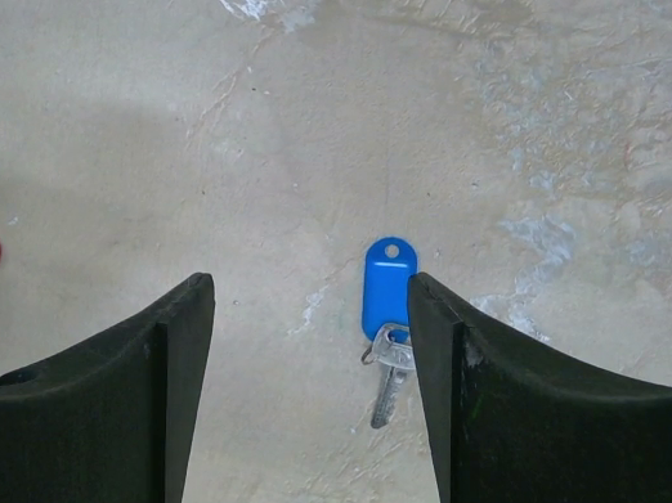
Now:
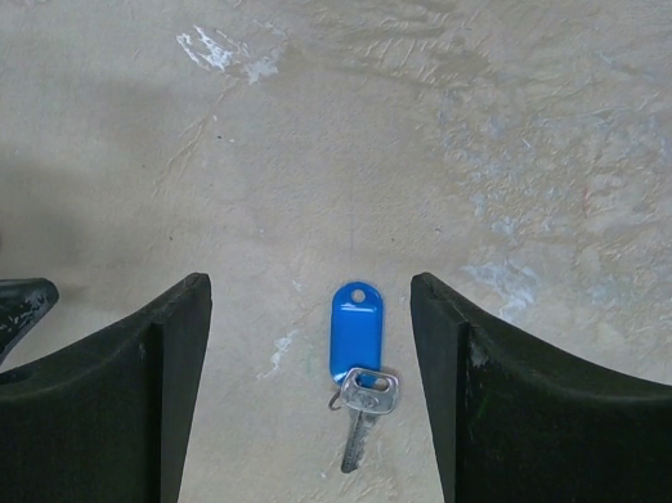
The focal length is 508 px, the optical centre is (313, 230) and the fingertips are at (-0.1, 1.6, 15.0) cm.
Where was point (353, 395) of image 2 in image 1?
[385, 351]
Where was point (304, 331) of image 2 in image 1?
[336, 286]
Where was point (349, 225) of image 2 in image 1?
[384, 179]
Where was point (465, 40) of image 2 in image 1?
out of view
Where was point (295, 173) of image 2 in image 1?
[330, 125]
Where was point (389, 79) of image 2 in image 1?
[428, 28]
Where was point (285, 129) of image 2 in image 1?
[321, 80]
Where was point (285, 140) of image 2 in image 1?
[320, 92]
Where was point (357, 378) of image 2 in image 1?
[390, 334]
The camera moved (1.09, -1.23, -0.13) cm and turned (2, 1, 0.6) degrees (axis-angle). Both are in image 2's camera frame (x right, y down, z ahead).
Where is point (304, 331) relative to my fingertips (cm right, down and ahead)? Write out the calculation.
Match in image 1: (336, 286)
Lens distortion: small
With the camera's turn undone = (336, 286) rotated by (-2, -1, -0.6) degrees = (328, 304)
Shift in y = 304 − 331 = -27 px
Pixels from centre = 304 − 230 = 74 px
Depth = (focal length × move down − pixels from centre × move ahead) / shift = (508 × (-1.23) − 74 × (-0.13)) / (-27) = (-624.84 − (-9.62)) / (-27) = -615.22 / (-27) = 22.8 cm
Right of the camera = (x − centre x) × depth / focal length = (304 − 313) × 22.8 / 508 = -0.4 cm
Down from the camera = (y − centre y) × depth / focal length = (331 − 230) × 22.8 / 508 = 4.5 cm
From the fingertips = (right, down, depth) − fingertips = (-0.4, 4.5, 22.8) − (-0.1, 1.6, 15.0) = (-0.3, 2.9, 7.8) cm
Between the fingers? no
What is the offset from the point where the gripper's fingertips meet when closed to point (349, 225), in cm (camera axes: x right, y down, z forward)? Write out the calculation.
Match in image 1: (384, 179)
Lens distortion: small
With the camera's turn undone = (384, 179) rotated by (-2, -1, -0.6) degrees = (374, 196)
Shift in y = 196 − 225 = -29 px
Pixels from centre = 196 − 230 = -34 px
Depth = (focal length × move down − pixels from centre × move ahead) / shift = (508 × (-1.23) − (-34) × (-0.13)) / (-29) = (-624.84 − 4.42) / (-29) = -629.26 / (-29) = 21.7 cm
Right of the camera = (x − centre x) × depth / focal length = (349 − 313) × 21.7 / 508 = 1.5 cm
Down from the camera = (y − centre y) × depth / focal length = (225 − 230) × 21.7 / 508 = -0.2 cm
From the fingertips = (right, down, depth) − fingertips = (1.5, -0.2, 21.7) − (-0.1, 1.6, 15.0) = (1.6, -1.8, 6.7) cm
Between the fingers? no
